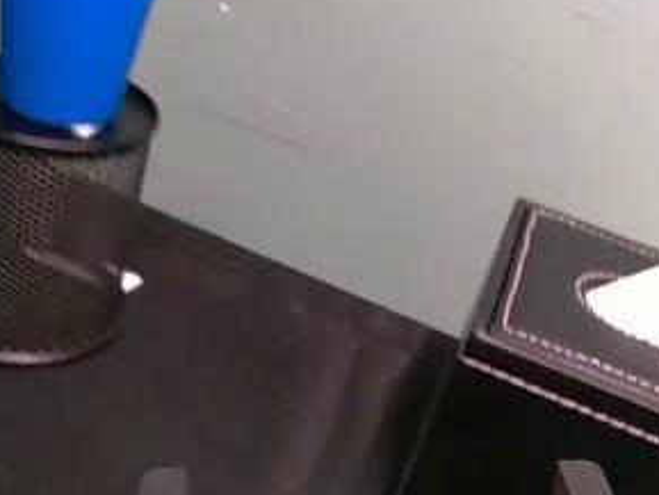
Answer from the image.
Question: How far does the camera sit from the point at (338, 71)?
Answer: 70.3 centimeters

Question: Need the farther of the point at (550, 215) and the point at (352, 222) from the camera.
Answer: the point at (352, 222)

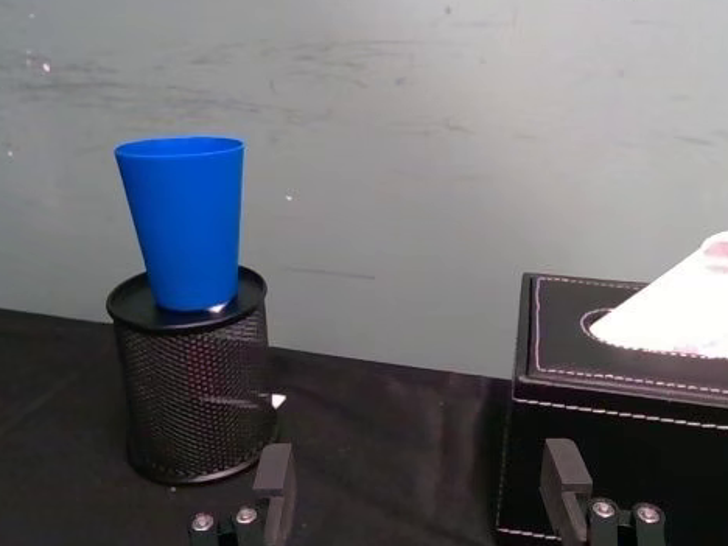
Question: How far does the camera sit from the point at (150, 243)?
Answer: 29.7 centimeters

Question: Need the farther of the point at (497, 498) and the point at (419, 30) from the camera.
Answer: the point at (419, 30)

